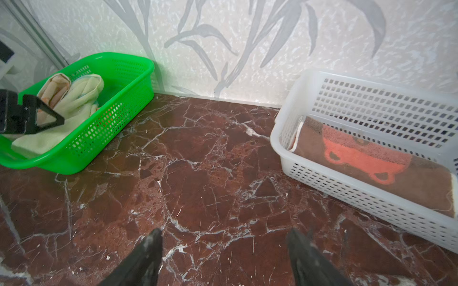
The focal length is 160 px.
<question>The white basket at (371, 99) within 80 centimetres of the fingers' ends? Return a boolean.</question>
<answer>true</answer>
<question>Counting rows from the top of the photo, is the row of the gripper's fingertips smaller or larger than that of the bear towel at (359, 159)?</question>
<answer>The row number is larger for the gripper's fingertips.</answer>
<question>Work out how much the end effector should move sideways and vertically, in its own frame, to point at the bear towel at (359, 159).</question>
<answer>Shift 279 millimetres right and 84 millimetres down.</answer>
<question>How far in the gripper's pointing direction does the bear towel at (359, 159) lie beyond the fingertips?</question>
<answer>About 213 millimetres.</answer>
